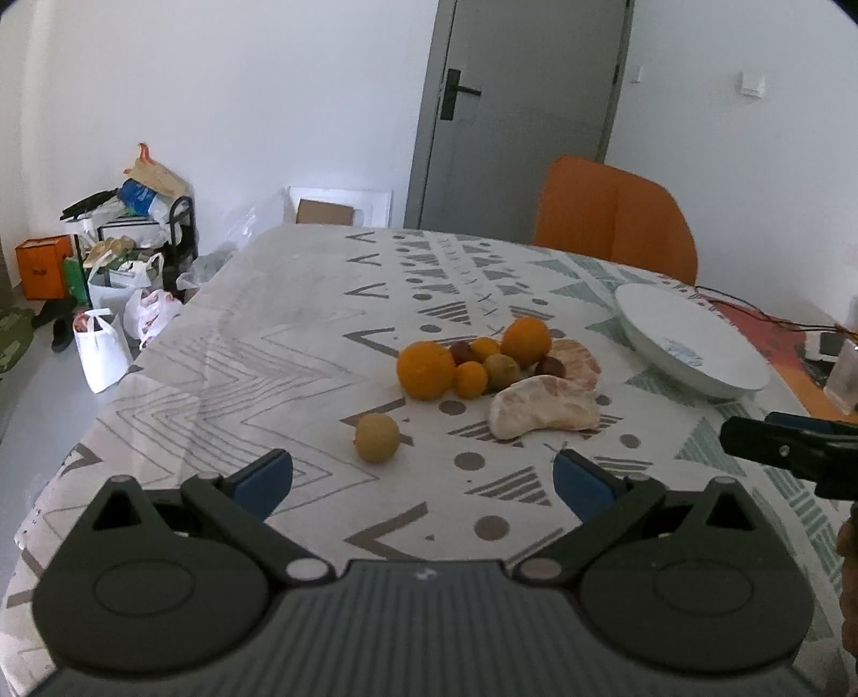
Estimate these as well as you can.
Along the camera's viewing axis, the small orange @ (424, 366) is twenty-six centimetres out.
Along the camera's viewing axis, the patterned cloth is twenty-nine centimetres out.
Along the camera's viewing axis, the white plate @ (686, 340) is forty-one centimetres out.
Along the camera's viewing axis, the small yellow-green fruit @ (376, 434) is twenty-one centimetres out.
